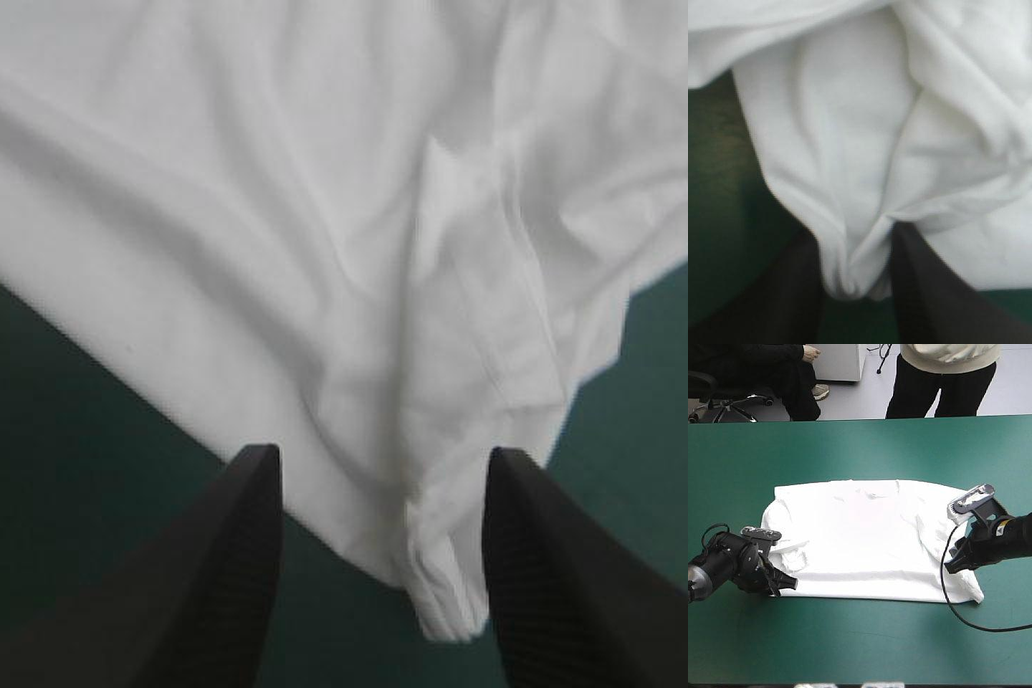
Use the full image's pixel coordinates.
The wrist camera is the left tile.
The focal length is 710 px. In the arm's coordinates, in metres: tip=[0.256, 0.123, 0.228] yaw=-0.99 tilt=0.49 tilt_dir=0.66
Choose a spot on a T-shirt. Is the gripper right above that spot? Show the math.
T-shirt: pixel (278, 215)
Where the gripper would land: (391, 445)
Error right in the image ≈ -0.047 m
Error up in the image ≈ 0.087 m
Image right, in the arm's axes = (cos(yaw), sin(yaw)) = (cos(-0.99), sin(-0.99)) = (0.549, -0.836)
Image up, in the arm's axes = (-sin(yaw), cos(yaw)) = (0.836, 0.549)
Move = error right * image right + error up * image up = -0.047 * (0.549, -0.836) + 0.087 * (0.836, 0.549) = (0.047, 0.087) m
Goal = tip + move = (0.256, 0.123) + (0.047, 0.087) = (0.303, 0.210) m
Distance to move = sqrt(0.047^2 + 0.087^2) = 0.099 m
Lined up (within 0.02 m)? 0.099 >= 0.02, so no
